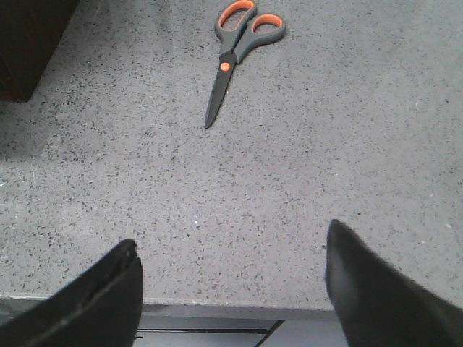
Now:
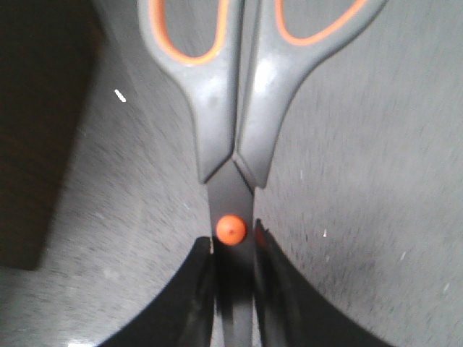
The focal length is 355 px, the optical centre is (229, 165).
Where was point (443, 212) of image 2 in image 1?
[400, 60]
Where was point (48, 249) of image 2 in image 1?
[42, 88]
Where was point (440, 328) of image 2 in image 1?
[419, 134]
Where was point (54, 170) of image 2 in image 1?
[51, 19]
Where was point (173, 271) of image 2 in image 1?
[165, 102]
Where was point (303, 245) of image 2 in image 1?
[283, 83]
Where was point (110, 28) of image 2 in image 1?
out of view
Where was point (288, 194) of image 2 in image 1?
[265, 52]
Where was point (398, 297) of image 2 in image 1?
[374, 114]
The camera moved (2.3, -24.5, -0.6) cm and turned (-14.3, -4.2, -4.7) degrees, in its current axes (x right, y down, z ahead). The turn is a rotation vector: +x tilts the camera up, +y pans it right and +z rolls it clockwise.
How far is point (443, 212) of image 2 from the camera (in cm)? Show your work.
Match in image 1: (400, 60)
Lens distortion: small
With the camera's turn undone = (400, 60) rotated by (14.3, 4.2, 4.7) degrees = (469, -35)
Parallax in y = -35 - 212 = -247 px
Pixels from centre = -35 - 165 = -200 px
Depth = (focal length * move down - pixels from centre * move ahead) / parallax = (355 * (-24.5) - (-200) * (-0.6)) / (-247) = (-8697.5 - 120) / (-247) = -8817.5 / (-247) = 35.7 cm
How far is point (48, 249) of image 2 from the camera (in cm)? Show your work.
Match in image 1: (42, 88)
Lens distortion: small
With the camera's turn undone = (42, 88) rotated by (14.3, 4.2, 4.7) degrees = (69, -23)
Parallax in y = -23 - 249 = -272 px
Pixels from centre = -23 - 165 = -188 px
Depth = (focal length * move down - pixels from centre * move ahead) / parallax = (355 * (-24.5) - (-188) * (-0.6)) / (-272) = (-8697.5 - 112.8) / (-272) = -8810.3 / (-272) = 32.4 cm
